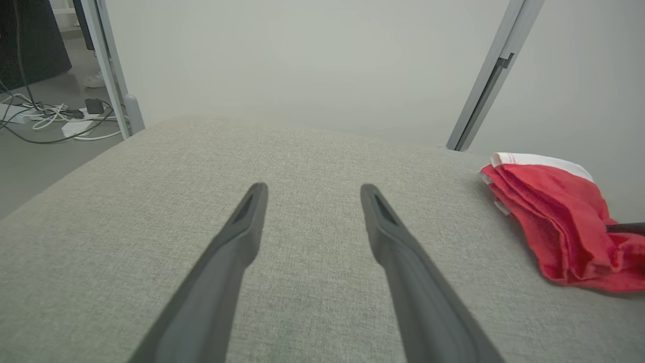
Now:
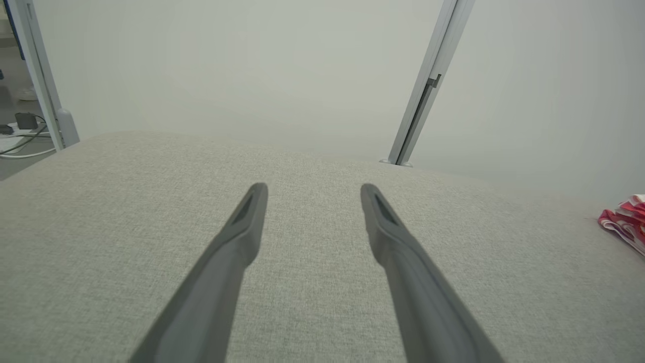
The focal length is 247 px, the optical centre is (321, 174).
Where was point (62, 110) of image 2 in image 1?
[128, 95]
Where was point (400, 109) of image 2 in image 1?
[463, 92]
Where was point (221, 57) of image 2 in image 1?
[277, 41]
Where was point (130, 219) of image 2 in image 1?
[217, 199]
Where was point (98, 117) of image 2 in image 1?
[160, 102]
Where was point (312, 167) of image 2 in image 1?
[380, 153]
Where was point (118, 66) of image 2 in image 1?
[179, 52]
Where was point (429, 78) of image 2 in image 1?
[499, 58]
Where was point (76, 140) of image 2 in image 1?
[141, 125]
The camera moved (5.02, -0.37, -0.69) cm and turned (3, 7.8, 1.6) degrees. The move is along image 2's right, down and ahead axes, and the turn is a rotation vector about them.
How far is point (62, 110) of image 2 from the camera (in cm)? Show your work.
Match in image 1: (128, 95)
Lens distortion: too large to triangulate
Estimated depth ~ 69.6 cm
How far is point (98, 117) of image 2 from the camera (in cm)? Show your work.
Match in image 1: (160, 102)
Lens distortion: too large to triangulate
Estimated depth ~ 70.9 cm
